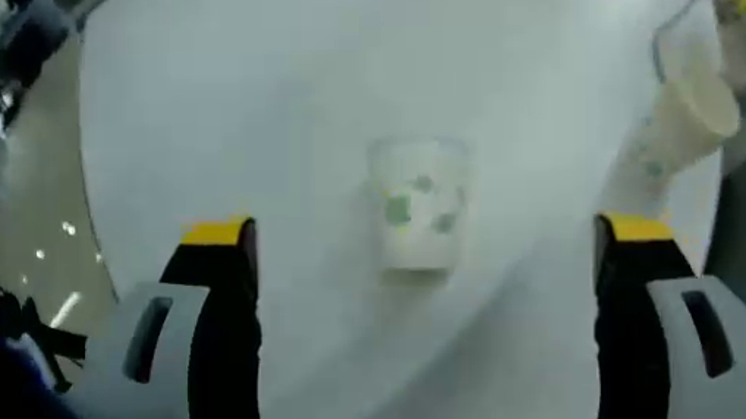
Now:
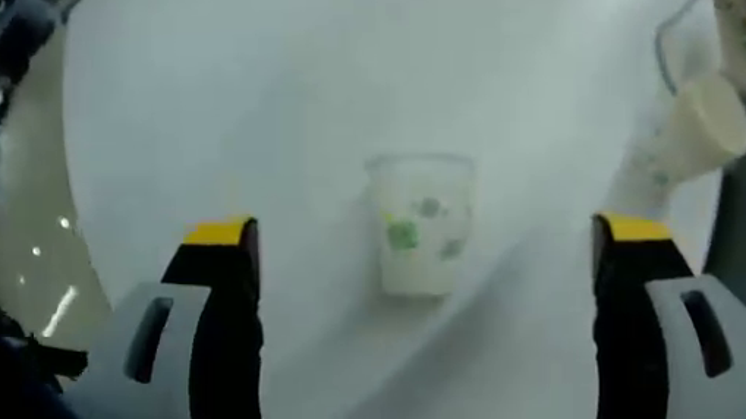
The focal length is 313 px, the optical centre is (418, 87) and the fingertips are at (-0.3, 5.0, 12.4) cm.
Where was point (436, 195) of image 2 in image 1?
[429, 175]
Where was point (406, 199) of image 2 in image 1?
[402, 181]
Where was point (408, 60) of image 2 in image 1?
[410, 66]
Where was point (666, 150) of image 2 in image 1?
[656, 138]
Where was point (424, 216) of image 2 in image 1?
[418, 196]
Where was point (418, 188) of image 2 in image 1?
[413, 170]
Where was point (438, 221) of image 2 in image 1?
[431, 200]
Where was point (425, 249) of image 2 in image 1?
[419, 228]
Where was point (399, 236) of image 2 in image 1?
[395, 215]
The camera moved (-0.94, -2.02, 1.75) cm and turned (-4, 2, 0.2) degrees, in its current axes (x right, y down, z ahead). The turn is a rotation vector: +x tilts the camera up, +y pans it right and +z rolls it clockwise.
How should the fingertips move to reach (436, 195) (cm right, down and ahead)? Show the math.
Same point in image 1: (429, 175)
Lens distortion: small
With the camera's turn undone = (429, 175) rotated by (4, -2, -0.2) degrees = (418, 152)
Disparity in y = 152 - 195 = -43 px
Pixels from centre = 152 - 87 = 65 px
Depth = (focal length * move down - pixels from centre * move ahead) / disparity = (313 * (-2.02) - 65 * 1.75) / (-43) = (-632.26 - 113.75) / (-43) = -746.01 / (-43) = 17.3 cm
Right of the camera: about 1.0 cm
Down from the camera: about 6.2 cm
From the fingertips = (right, down, depth) - fingertips = (1.0, 6.2, 17.3) - (-0.3, 5.0, 12.4) = (1.3, 1.2, 4.9) cm
If I closed now, would that point be between the fingertips? no
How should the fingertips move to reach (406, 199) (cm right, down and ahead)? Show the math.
Same point in image 1: (402, 181)
Lens distortion: small
With the camera's turn undone = (402, 181) rotated by (4, -2, -0.2) degrees = (392, 158)
Disparity in y = 158 - 199 = -41 px
Pixels from centre = 158 - 87 = 71 px
Depth = (focal length * move down - pixels from centre * move ahead) / disparity = (313 * (-2.02) - 71 * 1.75) / (-41) = (-632.26 - 124.25) / (-41) = -756.51 / (-41) = 18.5 cm
Right of the camera: about -0.7 cm
Down from the camera: about 6.9 cm
From the fingertips = (right, down, depth) - fingertips = (-0.7, 6.9, 18.5) - (-0.3, 5.0, 12.4) = (-0.4, 1.9, 6.1) cm
If I closed now, would that point be between the fingertips? no
